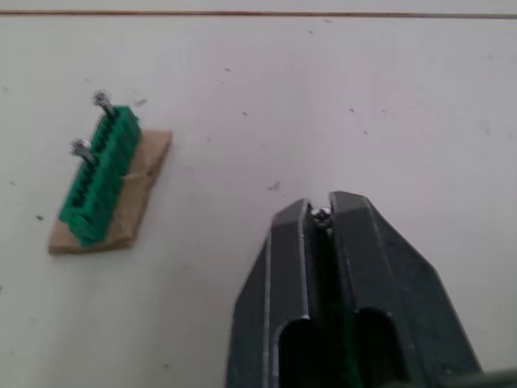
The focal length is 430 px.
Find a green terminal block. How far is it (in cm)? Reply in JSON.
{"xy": [94, 194], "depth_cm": 11.4}
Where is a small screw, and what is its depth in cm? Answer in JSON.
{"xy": [78, 146], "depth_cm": 11.6}
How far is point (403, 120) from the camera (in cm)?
14.7
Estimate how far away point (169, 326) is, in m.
0.103
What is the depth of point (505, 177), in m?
0.134
